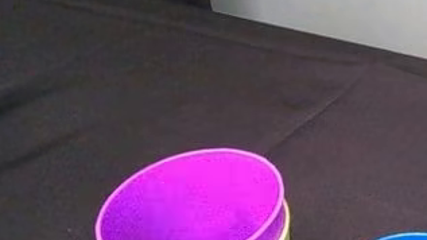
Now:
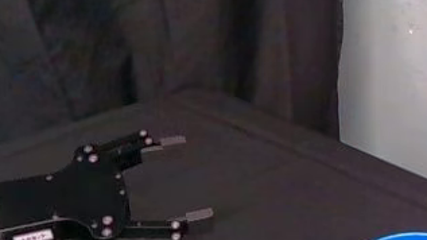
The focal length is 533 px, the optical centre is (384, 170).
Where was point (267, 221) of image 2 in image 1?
[109, 87]
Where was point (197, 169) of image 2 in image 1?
[27, 48]
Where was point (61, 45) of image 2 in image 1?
out of view
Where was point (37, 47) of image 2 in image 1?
out of view
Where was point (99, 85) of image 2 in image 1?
out of view
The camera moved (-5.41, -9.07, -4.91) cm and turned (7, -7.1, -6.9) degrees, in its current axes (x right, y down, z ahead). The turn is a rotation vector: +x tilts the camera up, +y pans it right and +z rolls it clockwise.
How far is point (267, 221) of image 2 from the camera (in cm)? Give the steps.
Match in image 1: (109, 87)
Lens distortion: small
Corrected for the turn = (109, 87) rotated by (-7, 7.1, 6.9) degrees = (198, 129)
Disparity in y = 129 − 221 = -92 px
Pixels from centre = 129 − 170 = -41 px
Depth = (focal length × move down − pixels from centre × move ahead) / disparity = (533 × (-9.07) − (-41) × (-4.91)) / (-92) = (-4834.31 − 201.31) / (-92) = -5035.62 / (-92) = 54.7 cm
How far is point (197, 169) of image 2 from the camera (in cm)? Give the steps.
Match in image 1: (27, 48)
Lens distortion: too large to triangulate
Depth by eye ≈ 63.1 cm
